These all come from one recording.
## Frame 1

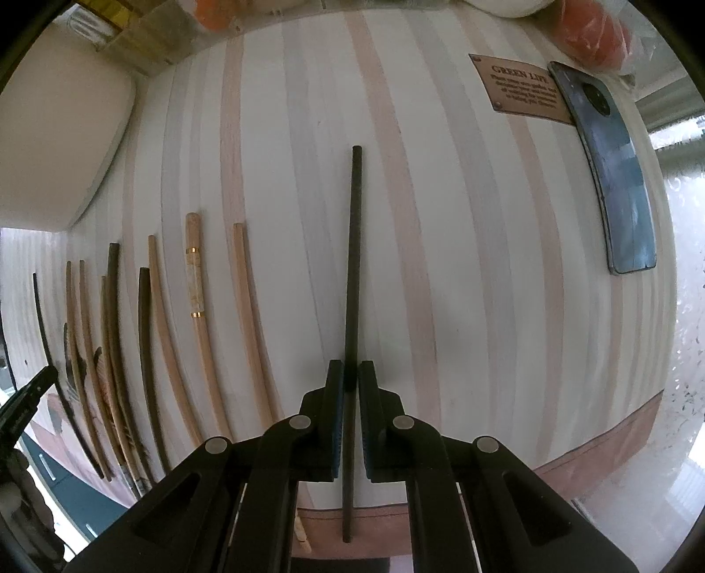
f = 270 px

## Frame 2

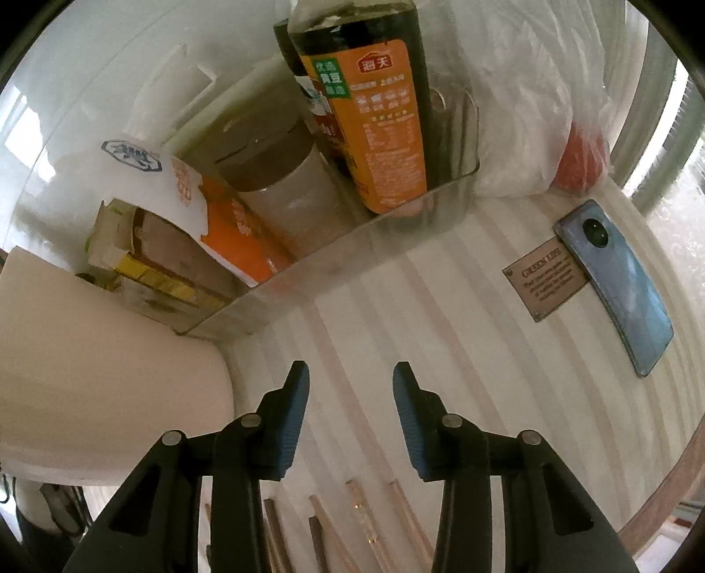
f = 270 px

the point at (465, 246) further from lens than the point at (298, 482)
yes

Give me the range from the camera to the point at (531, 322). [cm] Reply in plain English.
The depth is 17.3cm.

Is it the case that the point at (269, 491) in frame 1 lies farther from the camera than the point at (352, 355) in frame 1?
no

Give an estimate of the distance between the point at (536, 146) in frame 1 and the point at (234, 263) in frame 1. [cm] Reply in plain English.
Just about 18.1cm.

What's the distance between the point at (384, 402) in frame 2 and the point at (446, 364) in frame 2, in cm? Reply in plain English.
My estimate is 5.1cm.

